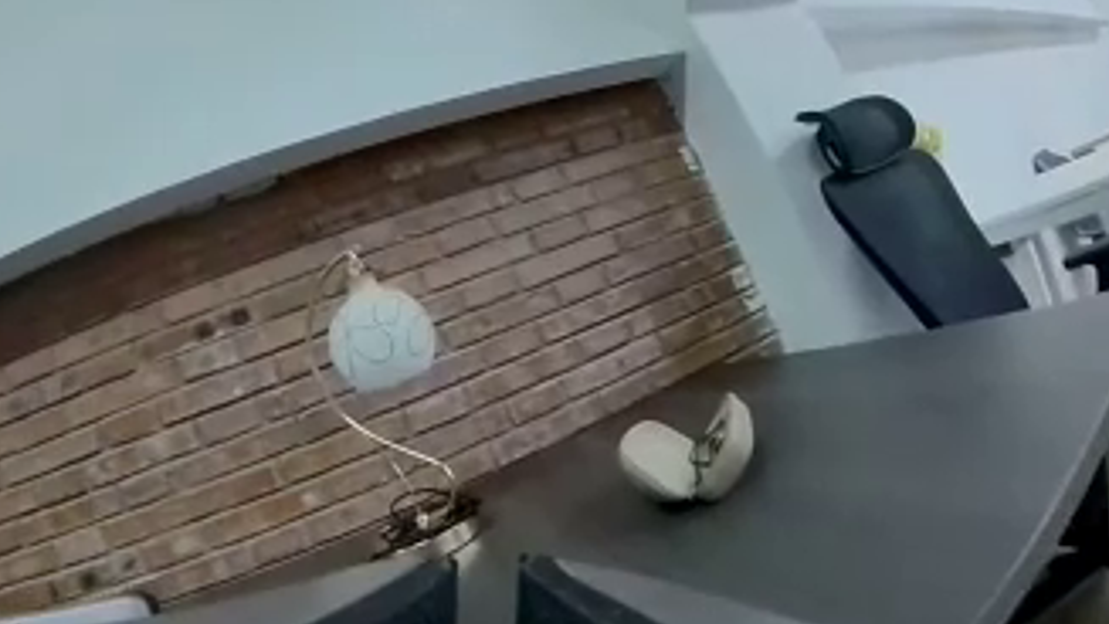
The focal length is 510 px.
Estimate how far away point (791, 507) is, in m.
0.353
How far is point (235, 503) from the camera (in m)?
0.830
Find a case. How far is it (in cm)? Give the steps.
Position in the image: (686, 452)
Endpoints: (625, 477), (755, 437)
Size in the image = sqrt((755 - 625)^2 + (477 - 437)^2) = 136 px
True size ≈ 12.4 cm
Distance from the camera = focal length * true size / size in the image = 510 * 12.4 / 136 = 46.5 cm
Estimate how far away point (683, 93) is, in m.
1.128
